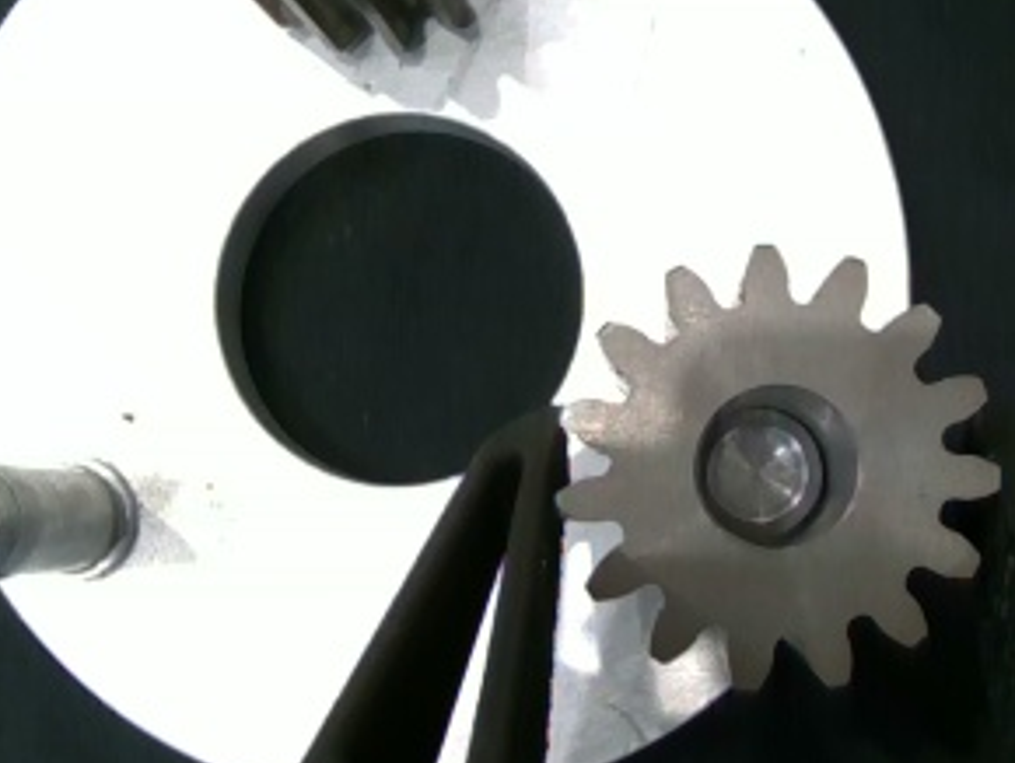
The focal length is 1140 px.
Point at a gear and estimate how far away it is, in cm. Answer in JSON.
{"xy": [785, 474], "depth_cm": 11.5}
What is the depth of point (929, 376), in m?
0.159
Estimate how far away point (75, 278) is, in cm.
15.7
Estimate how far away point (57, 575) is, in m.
0.156
